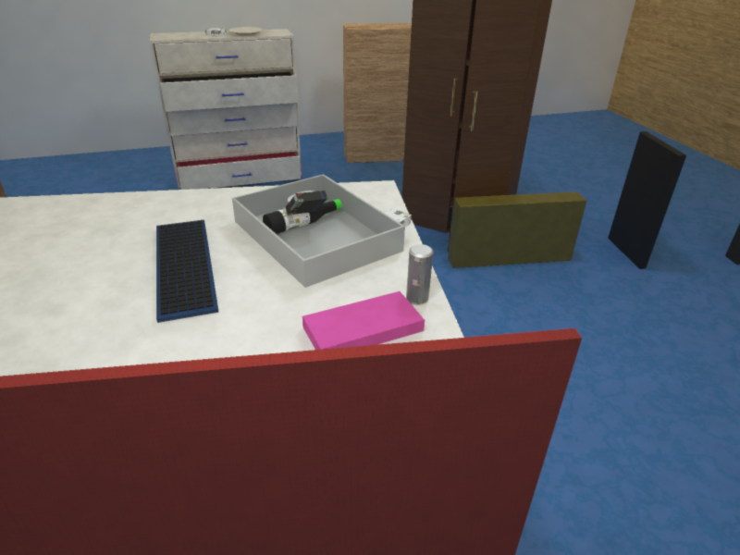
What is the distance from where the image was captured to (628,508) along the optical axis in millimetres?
1581

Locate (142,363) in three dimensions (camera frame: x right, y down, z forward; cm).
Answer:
(-44.7, 16.9, 106.9)

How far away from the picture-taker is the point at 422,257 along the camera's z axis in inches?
46.03

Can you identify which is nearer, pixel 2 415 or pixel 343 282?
pixel 2 415

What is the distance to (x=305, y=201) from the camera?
1419 millimetres

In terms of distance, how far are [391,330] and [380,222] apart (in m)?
0.439

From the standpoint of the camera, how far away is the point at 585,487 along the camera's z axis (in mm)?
1638

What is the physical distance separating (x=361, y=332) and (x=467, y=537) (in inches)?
16.59

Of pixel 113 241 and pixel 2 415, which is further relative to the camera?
pixel 113 241

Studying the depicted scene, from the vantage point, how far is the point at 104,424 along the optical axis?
651 millimetres

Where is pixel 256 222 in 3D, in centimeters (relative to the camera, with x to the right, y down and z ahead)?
(-29.6, -14.4, 141.9)

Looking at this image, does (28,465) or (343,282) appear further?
(343,282)

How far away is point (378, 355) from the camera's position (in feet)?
2.147

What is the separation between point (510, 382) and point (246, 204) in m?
1.050

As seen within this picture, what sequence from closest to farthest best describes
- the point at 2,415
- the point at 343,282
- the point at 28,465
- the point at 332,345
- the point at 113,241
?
the point at 2,415 → the point at 28,465 → the point at 332,345 → the point at 343,282 → the point at 113,241

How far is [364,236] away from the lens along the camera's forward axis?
4.912 ft

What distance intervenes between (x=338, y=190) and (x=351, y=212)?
81 mm

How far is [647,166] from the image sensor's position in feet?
8.332

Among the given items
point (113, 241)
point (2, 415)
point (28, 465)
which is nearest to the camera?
point (2, 415)

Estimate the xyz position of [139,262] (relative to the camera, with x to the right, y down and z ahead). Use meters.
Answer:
(-0.583, -0.039, 1.372)

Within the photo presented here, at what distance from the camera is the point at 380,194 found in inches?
67.99

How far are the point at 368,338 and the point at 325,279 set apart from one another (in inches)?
10.49

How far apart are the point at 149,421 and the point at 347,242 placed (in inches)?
34.46
